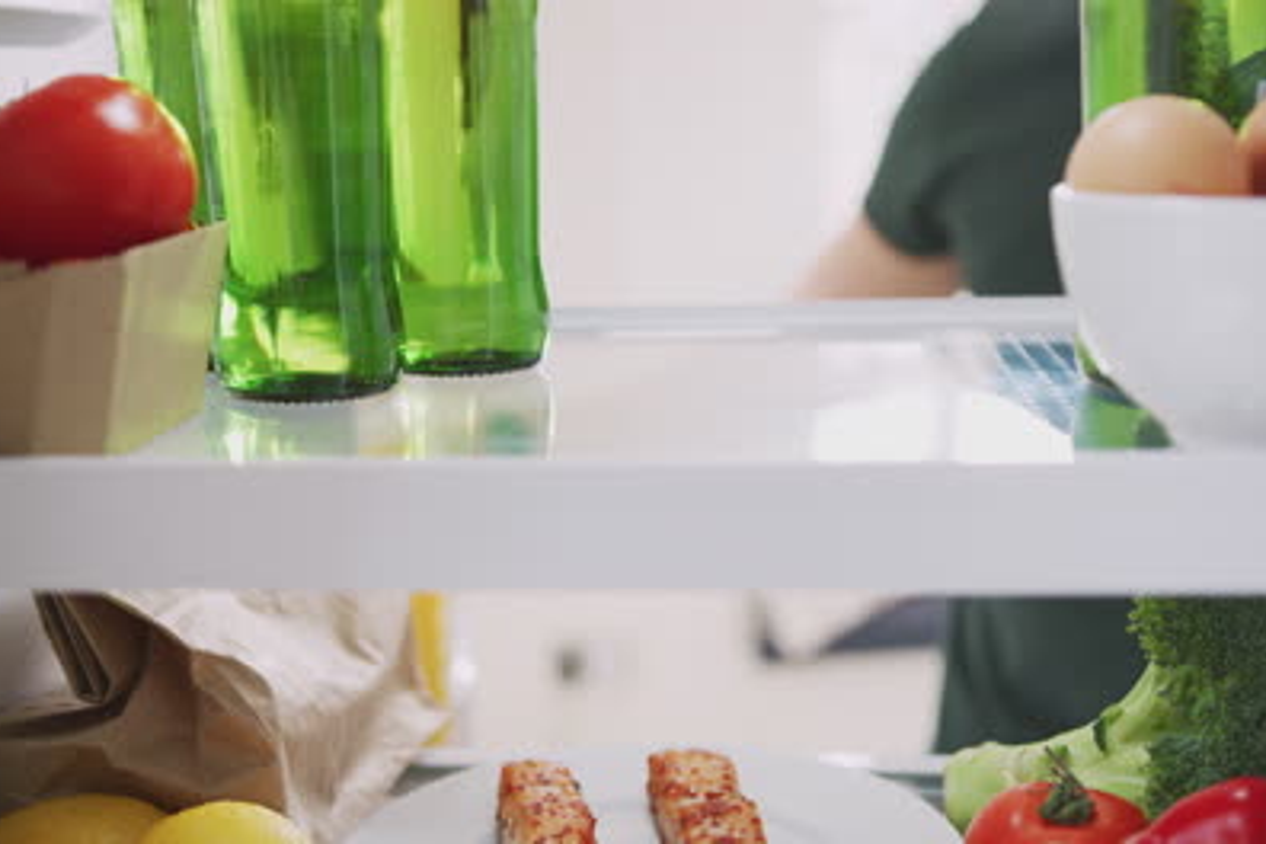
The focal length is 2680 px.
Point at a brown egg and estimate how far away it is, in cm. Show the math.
Location: (1158, 151)
Edge pixels: (1072, 151), (1242, 155)
Span in pixels = sqrt((1242 - 1072)^2 + (155 - 151)^2) = 170 px
Real span ≈ 5.0 cm
Distance from the camera = focal length * real span / span in pixels = 2680 * 5.0 / 170 = 78.8 cm
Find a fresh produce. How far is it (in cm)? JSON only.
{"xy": [81, 174], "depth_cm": 82.7}
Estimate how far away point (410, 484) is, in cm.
77.3
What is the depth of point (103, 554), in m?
0.780
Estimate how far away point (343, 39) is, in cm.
89.0
